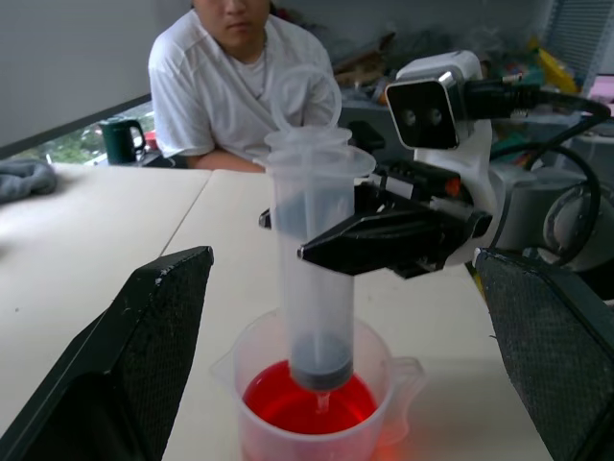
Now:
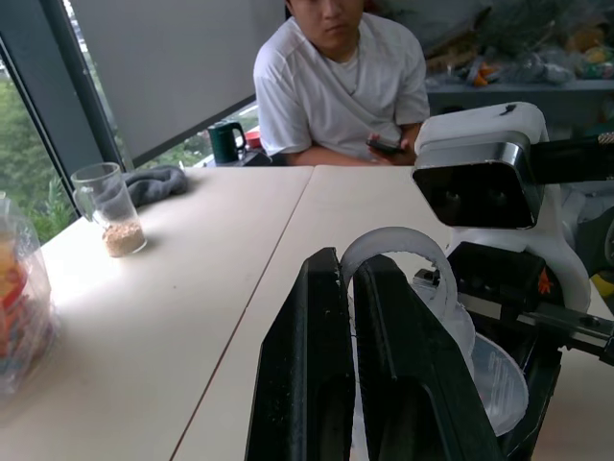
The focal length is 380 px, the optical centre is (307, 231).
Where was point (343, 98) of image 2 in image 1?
[249, 101]
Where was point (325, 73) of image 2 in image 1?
[229, 73]
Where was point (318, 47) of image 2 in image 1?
[223, 45]
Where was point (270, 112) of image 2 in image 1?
[166, 109]
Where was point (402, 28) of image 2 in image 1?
[310, 35]
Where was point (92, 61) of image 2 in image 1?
out of view
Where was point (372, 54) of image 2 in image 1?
[280, 58]
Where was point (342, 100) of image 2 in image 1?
[248, 103]
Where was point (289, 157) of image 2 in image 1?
[189, 159]
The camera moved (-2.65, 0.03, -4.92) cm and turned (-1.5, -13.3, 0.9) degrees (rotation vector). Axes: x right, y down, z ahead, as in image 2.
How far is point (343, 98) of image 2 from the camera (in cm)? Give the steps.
In image 1: (249, 101)
Lens distortion: small
Corrected for the turn = (249, 101) rotated by (1.5, 13.3, -0.9) degrees = (335, 91)
Disparity in x = 335 - 343 = -8 px, too small to triangulate
Estimated depth ≈ 96.3 cm
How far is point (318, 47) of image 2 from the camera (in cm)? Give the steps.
In image 1: (223, 45)
Lens distortion: small
Corrected for the turn = (223, 45) rotated by (1.5, 13.3, -0.9) degrees = (309, 38)
Disparity in x = 309 - 318 = -9 px, too small to triangulate
Estimated depth ≈ 90.8 cm
